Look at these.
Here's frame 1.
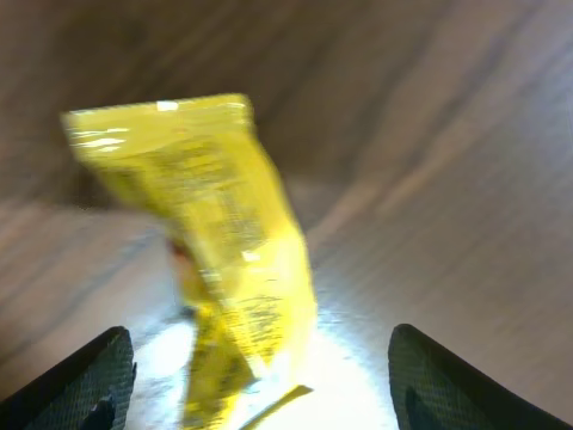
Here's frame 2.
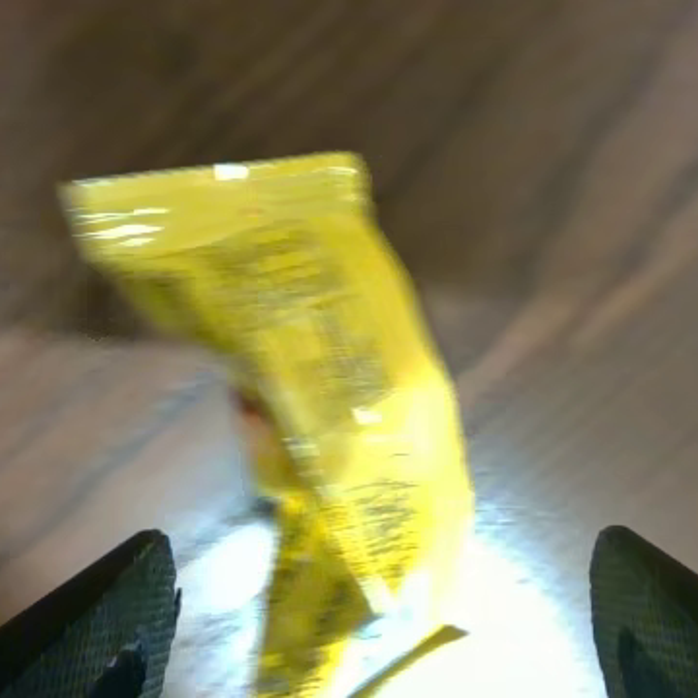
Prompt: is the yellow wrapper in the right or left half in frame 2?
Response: Left.

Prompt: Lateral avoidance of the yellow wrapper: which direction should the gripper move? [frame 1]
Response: Right.

